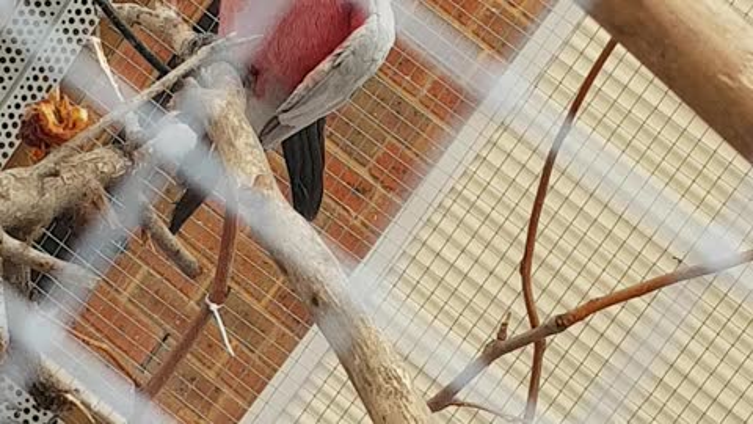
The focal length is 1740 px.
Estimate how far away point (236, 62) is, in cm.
178.2
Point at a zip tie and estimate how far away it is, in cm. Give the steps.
Position in the image: (220, 324)
Opposite edges: (207, 296), (232, 355)
Size in pixels = √((232 - 207)² + (355 - 296)²) = 64 px
Real size ≈ 6.1 cm
Depth = focal length × real size / size in pixels = 1740 × 6.1 / 64 = 165.8 cm
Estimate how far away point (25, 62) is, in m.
1.895
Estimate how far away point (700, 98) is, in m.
1.213
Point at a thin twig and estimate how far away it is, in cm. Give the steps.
Position in the image: (206, 308)
Opposite edges: (154, 396), (232, 197)
Size in pixels = √((232 - 154)² + (396 - 197)²) = 214 px
Real size ≈ 20.5 cm
Depth = focal length × real size / size in pixels = 1740 × 20.5 / 214 = 166.7 cm
